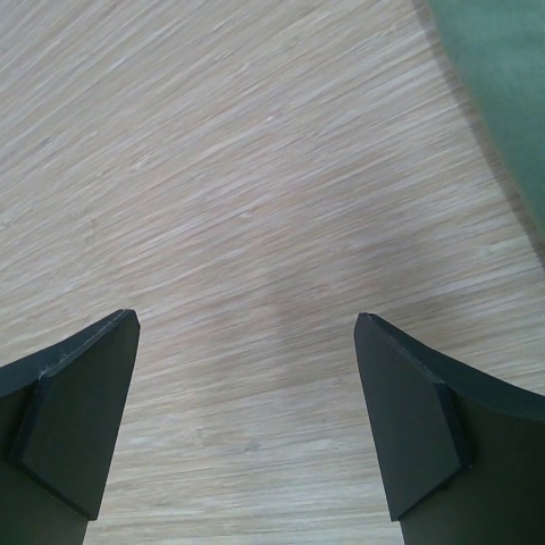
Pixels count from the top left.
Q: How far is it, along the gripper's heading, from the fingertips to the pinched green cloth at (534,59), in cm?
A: 8.0 centimetres ahead.
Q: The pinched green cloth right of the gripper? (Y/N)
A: Y.
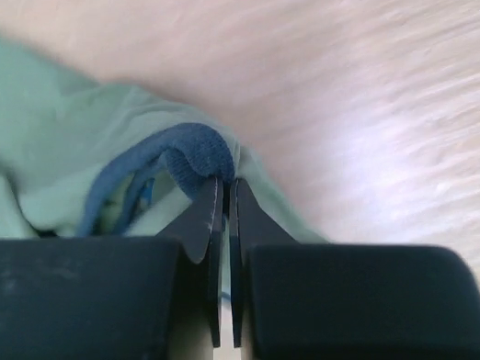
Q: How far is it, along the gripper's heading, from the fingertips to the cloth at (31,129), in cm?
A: 11.6 centimetres ahead.
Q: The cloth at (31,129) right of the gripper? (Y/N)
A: N.
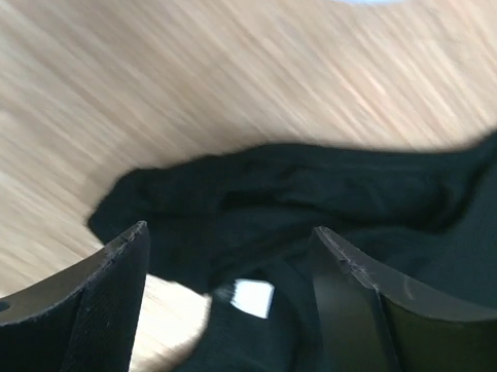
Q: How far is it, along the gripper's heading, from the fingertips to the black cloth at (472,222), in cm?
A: 6.5 centimetres ahead.
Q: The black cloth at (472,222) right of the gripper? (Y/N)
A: Y.
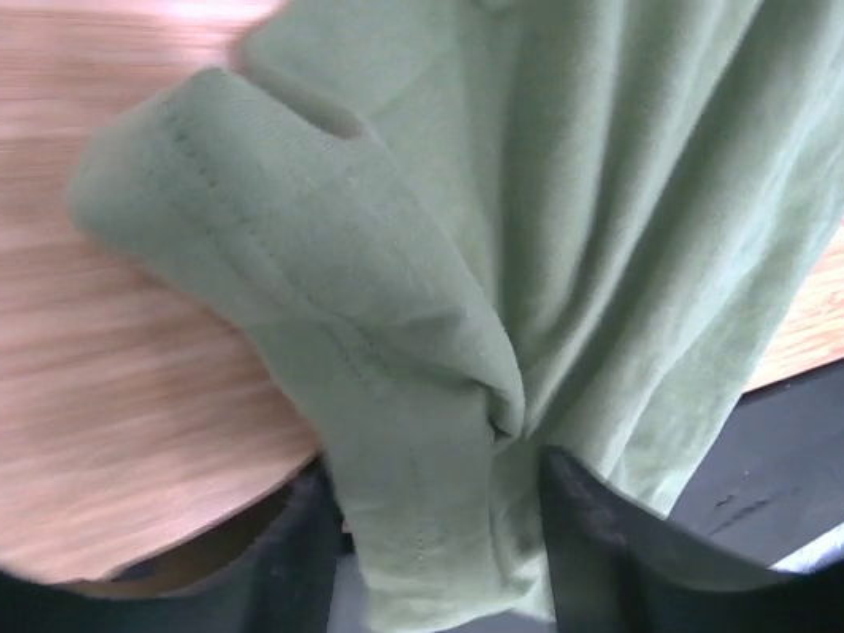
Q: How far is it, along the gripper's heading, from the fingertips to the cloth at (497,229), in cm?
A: 4.0 centimetres ahead.
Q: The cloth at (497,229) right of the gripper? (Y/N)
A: Y.
